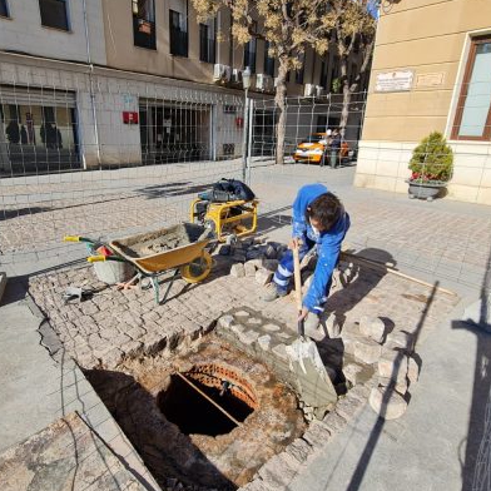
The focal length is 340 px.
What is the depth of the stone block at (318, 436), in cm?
205.7
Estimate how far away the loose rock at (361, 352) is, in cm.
274.4
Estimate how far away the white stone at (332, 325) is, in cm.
304.2
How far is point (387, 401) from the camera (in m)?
2.229
